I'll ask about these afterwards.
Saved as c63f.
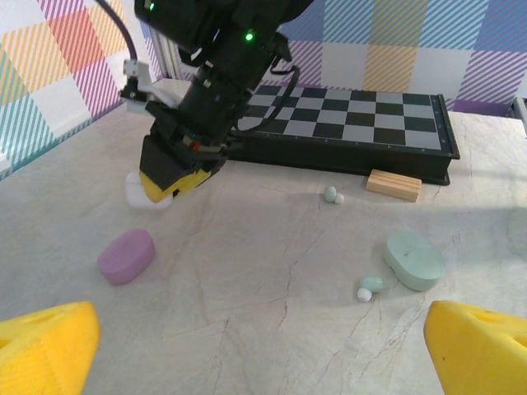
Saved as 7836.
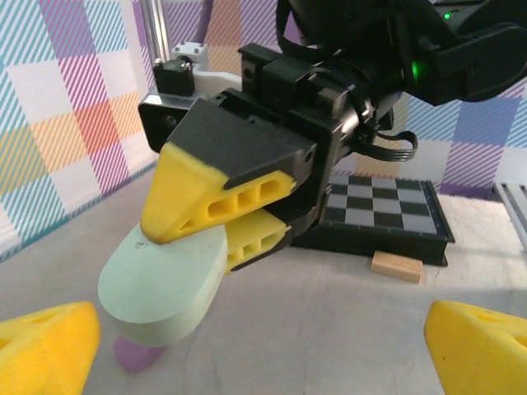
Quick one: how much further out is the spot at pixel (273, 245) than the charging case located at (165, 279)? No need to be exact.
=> 0.06 meters.
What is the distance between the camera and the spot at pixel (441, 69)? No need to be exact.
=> 0.19 meters.
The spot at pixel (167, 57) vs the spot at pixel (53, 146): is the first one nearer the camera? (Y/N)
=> N.
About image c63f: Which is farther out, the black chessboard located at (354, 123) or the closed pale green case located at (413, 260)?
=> The black chessboard.
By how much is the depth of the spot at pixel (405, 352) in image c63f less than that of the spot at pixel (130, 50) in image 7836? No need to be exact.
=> 0.44 meters.
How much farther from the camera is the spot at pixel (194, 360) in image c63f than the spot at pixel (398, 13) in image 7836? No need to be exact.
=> 0.07 meters.
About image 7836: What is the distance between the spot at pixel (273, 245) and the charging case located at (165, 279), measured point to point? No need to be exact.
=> 0.07 meters.
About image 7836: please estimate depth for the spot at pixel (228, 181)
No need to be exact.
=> 0.12 meters.
